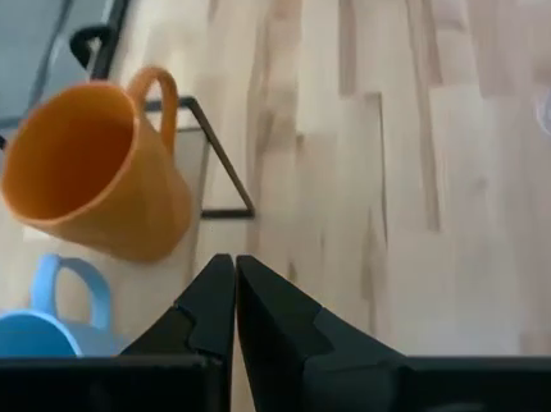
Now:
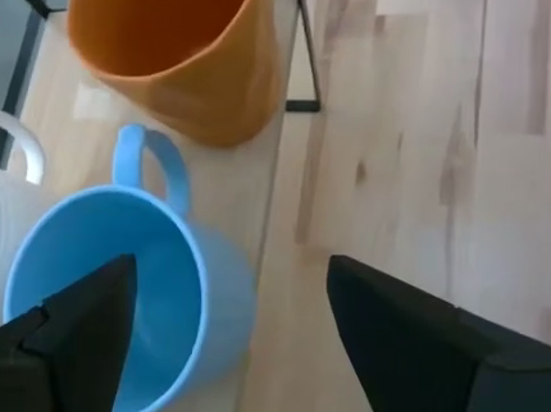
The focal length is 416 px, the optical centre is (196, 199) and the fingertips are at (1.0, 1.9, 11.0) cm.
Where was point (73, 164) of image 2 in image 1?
[22, 280]
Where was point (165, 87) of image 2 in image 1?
[72, 227]
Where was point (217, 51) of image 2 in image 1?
[107, 199]
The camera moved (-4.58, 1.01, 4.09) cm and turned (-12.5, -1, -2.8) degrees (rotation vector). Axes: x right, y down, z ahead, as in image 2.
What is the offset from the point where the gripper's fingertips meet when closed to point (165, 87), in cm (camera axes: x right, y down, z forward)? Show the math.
Match in image 1: (72, 227)
Lens distortion: small
With the camera's turn undone = (72, 227) rotated by (12.5, 1, 2.8) degrees = (80, 130)
Parallax in x = 80 − 165 = -85 px
Pixels from centre = 80 − 196 = -116 px
Depth = (focal length × move right − pixels from centre × move ahead) / parallax = (416 × (-4.58) − (-116) × 4.09) / (-85) = (-1905.28 − (-474.44)) / (-85) = -1430.84 / (-85) = 16.8 cm
Right of the camera = (x − centre x) × depth / focal length = (165 − 196) × 16.8 / 416 = -1.3 cm
Down from the camera = (y − centre y) × depth / focal length = (87 − 199) × 16.8 / 416 = -4.5 cm
Offset = (right, down, depth) − fingertips = (-1.3, -4.5, 16.8) − (1.0, 1.9, 11.0) = (-2.3, -6.4, 5.8) cm
Is that point where the fingertips would close? no
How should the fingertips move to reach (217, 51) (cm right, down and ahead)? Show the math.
Match in image 1: (107, 199)
Lens distortion: small
With the camera's turn undone = (107, 199) rotated by (12.5, 1, 2.8) degrees = (115, 103)
Parallax in x = 115 − 217 = -102 px
Pixels from centre = 115 − 196 = -81 px
Depth = (focal length × move right − pixels from centre × move ahead) / parallax = (416 × (-4.58) − (-81) × 4.09) / (-102) = (-1905.28 − (-331.29)) / (-102) = -1573.99 / (-102) = 15.4 cm
Right of the camera = (x − centre x) × depth / focal length = (217 − 196) × 15.4 / 416 = 0.8 cm
Down from the camera = (y − centre y) × depth / focal length = (51 − 199) × 15.4 / 416 = -5.5 cm
Offset = (right, down, depth) − fingertips = (0.8, -5.5, 15.4) − (1.0, 1.9, 11.0) = (-0.2, -7.4, 4.4) cm
Is that point where the fingertips would close? no
